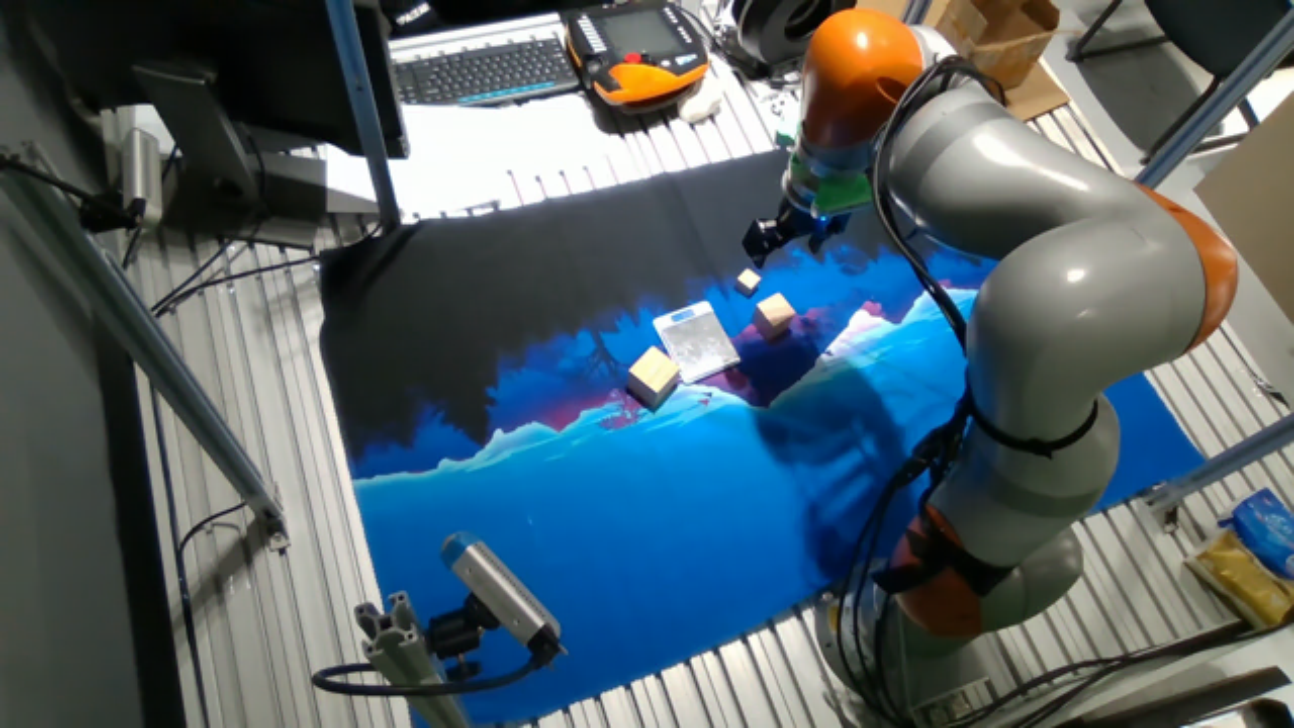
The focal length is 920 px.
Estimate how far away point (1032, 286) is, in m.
0.713
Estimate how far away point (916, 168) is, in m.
0.868
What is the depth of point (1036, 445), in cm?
79.9
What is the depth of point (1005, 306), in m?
0.724
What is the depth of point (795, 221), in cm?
121.6
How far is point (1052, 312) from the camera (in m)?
0.700
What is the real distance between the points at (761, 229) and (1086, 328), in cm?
58.8
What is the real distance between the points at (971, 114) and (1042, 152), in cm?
7.5
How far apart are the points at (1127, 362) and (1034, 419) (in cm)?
8.6
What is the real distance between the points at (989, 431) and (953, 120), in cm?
29.0
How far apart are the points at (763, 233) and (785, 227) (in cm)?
3.4
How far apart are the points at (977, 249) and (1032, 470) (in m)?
0.209
